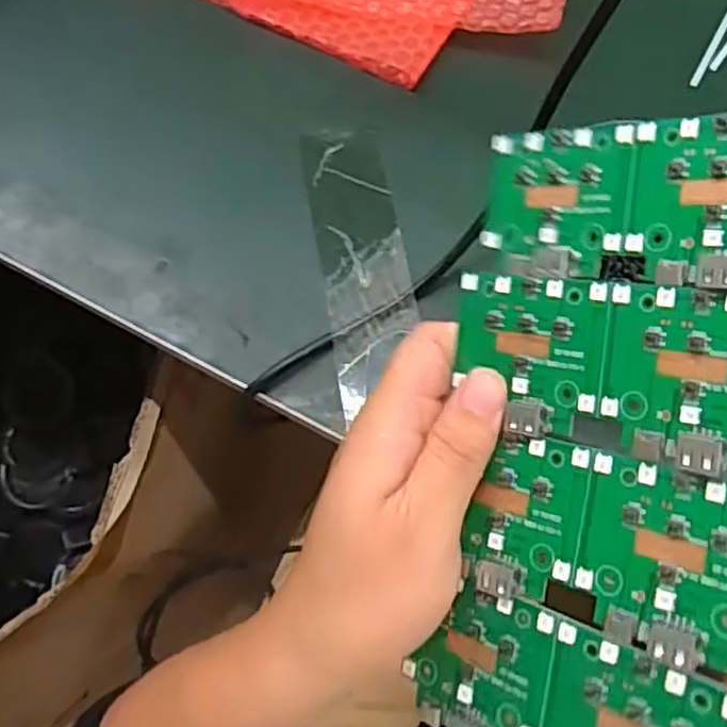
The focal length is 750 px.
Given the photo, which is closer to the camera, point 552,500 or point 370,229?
point 552,500

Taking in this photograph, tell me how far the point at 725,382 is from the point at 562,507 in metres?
0.07

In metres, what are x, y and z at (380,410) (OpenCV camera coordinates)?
(0.007, 0.016, 0.265)

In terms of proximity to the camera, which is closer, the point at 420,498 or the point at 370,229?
the point at 420,498

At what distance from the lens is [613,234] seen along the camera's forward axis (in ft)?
0.80

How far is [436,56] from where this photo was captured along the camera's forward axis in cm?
42.6

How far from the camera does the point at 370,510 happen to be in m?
0.25

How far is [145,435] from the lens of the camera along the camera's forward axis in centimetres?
48.8

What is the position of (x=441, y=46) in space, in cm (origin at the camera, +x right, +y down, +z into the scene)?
(4.6, -18.6, 42.5)

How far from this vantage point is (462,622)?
27.1 cm

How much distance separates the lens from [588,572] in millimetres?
242

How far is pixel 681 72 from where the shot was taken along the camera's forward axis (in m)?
0.41

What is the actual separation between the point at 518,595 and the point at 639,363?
8.7cm

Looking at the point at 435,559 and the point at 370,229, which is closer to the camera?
the point at 435,559

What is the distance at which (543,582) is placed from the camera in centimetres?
25.2

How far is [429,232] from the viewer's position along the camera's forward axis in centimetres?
39.2

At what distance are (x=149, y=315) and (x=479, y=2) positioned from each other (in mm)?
254

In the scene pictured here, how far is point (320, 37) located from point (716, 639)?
374 millimetres

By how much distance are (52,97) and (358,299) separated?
0.23 meters

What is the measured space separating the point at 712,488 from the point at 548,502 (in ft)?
0.18

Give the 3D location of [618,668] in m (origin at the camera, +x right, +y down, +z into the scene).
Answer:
(0.078, 0.091, 0.229)
